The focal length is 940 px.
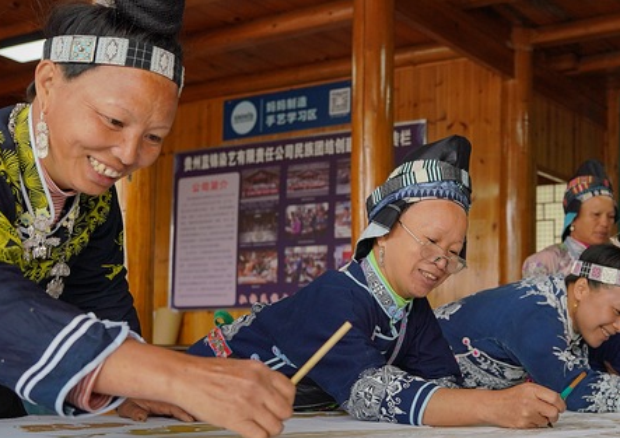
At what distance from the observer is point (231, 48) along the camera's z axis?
24.5ft

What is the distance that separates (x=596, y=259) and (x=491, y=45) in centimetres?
406

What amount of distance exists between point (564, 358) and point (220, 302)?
18.5ft

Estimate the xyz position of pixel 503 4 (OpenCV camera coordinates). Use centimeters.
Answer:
(137, -151, 688)

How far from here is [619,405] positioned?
9.19ft

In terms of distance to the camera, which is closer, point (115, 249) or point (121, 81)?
point (121, 81)

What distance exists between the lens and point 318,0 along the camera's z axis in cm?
684

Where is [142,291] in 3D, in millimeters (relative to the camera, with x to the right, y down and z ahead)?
(-691, 299, 3825)

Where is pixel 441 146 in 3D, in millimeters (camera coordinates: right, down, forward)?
(349, -191, 2537)

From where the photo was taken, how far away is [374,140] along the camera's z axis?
543 cm

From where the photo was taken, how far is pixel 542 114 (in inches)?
301

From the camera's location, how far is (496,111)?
7224mm

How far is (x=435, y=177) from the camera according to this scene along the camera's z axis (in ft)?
7.89

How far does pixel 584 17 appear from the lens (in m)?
7.09

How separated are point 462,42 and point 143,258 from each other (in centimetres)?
352

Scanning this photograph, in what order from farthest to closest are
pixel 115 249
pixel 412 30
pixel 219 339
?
1. pixel 412 30
2. pixel 219 339
3. pixel 115 249

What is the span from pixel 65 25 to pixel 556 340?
179cm

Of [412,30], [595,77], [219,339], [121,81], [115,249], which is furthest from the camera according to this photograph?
[595,77]

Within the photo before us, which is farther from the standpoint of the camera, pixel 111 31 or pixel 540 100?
pixel 540 100

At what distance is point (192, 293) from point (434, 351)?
237 inches

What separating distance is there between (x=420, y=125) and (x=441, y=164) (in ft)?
17.2

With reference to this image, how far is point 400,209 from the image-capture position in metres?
2.40

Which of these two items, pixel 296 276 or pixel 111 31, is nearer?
pixel 111 31
